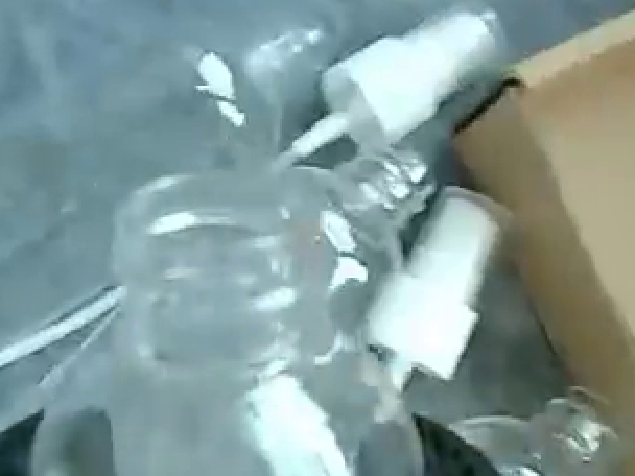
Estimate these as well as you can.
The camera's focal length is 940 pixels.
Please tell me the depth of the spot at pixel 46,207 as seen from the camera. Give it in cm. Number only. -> 21.5
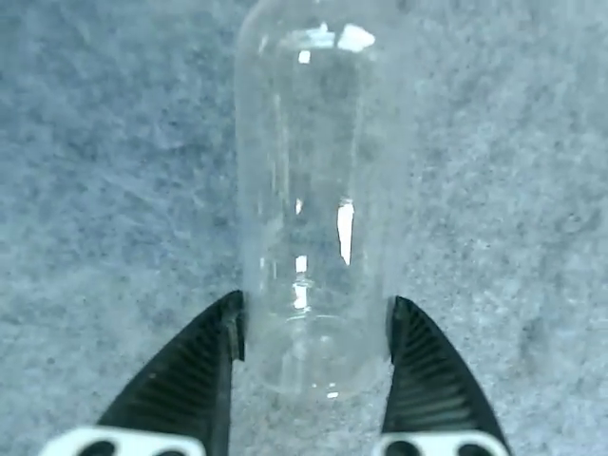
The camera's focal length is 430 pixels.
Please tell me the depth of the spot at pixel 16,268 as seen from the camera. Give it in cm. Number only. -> 13.0
